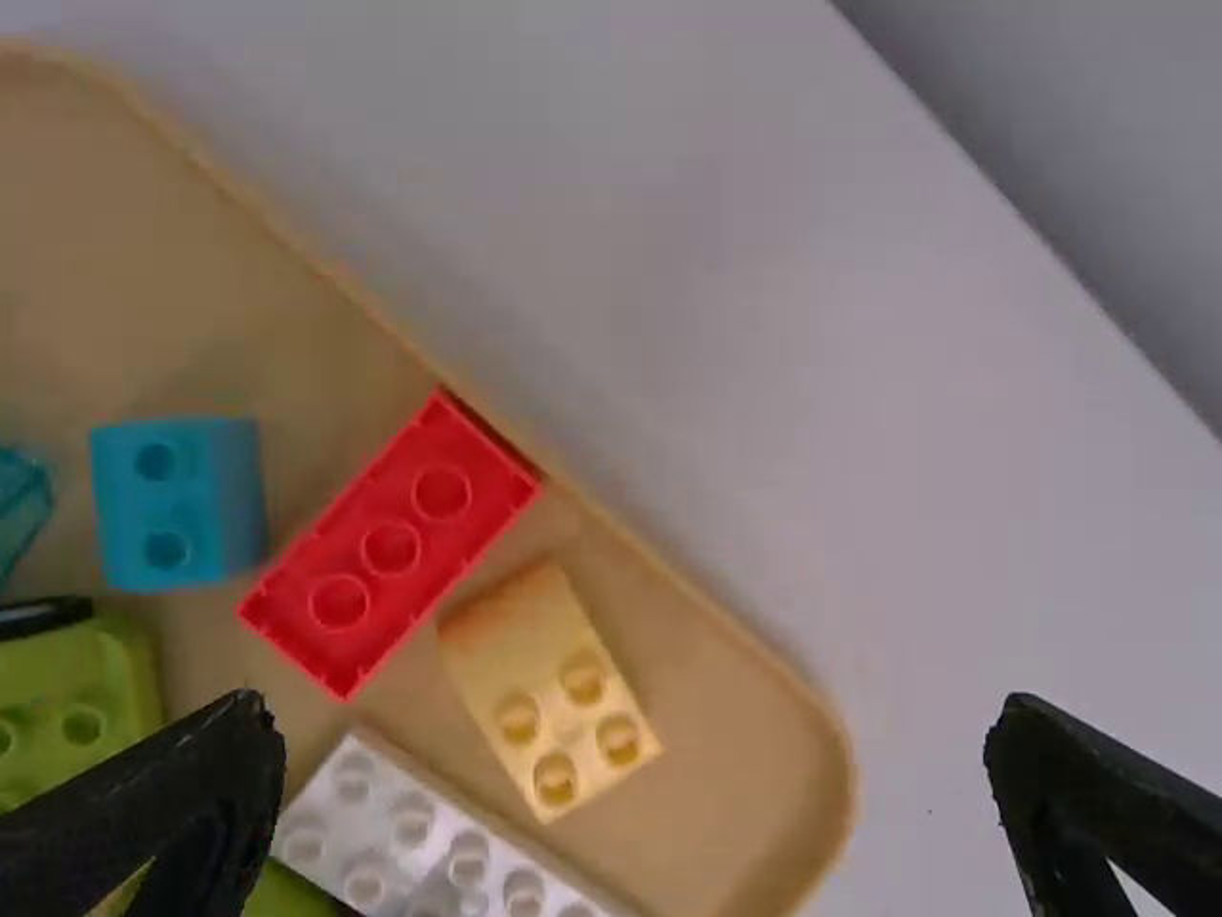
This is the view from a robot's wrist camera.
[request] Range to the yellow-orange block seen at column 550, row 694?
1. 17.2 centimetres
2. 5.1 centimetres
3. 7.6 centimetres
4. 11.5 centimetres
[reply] 1
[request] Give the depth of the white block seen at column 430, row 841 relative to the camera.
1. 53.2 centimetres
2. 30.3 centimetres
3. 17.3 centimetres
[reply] 3
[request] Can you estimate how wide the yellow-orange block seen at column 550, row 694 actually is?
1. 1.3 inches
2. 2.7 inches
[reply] 1
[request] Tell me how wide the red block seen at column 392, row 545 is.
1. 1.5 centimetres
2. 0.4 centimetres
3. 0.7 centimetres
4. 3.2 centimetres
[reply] 4
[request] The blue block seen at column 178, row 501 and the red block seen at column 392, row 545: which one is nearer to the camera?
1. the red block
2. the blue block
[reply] 2
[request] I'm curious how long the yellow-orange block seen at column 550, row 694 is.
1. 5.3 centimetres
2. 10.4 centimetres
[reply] 1
